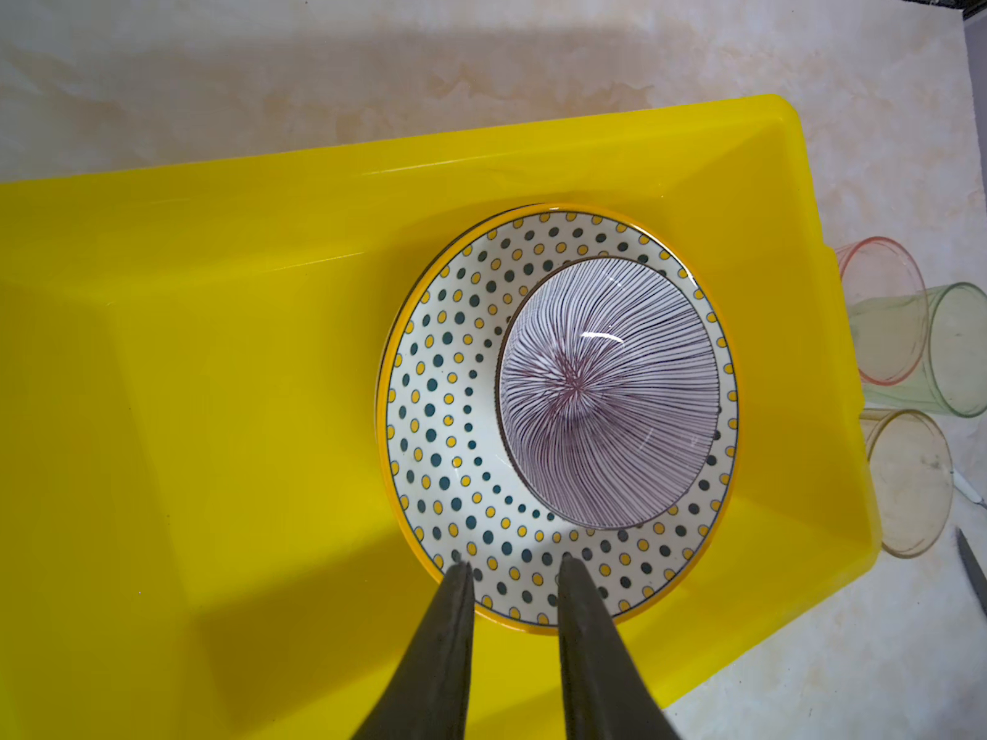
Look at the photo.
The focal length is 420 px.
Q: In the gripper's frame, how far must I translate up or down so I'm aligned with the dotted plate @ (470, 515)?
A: 3.1 inches down.
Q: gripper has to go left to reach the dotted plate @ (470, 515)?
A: Yes.
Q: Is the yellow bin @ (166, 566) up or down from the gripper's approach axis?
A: Down.
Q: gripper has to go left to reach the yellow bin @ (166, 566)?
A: Yes.
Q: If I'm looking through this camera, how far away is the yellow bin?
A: Approx. 8.0 inches.
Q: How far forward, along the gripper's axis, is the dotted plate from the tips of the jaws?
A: Approx. 3.8 inches.
